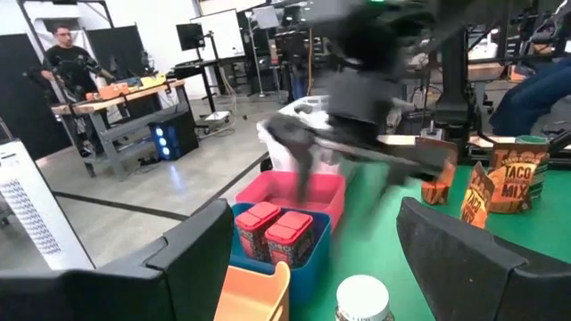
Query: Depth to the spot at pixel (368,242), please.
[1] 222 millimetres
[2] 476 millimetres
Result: [2] 476 millimetres
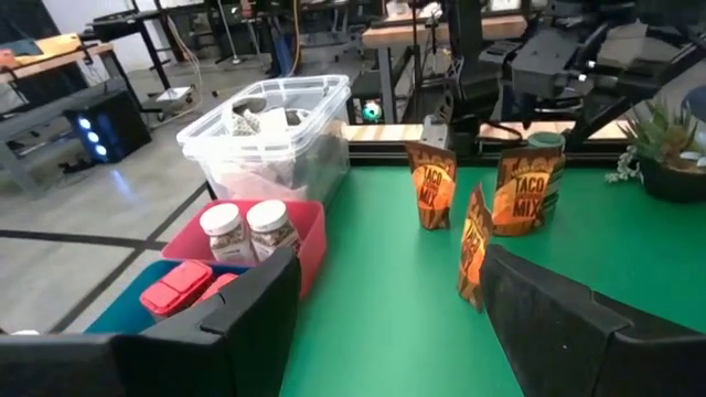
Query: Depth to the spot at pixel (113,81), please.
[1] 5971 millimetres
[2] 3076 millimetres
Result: [2] 3076 millimetres
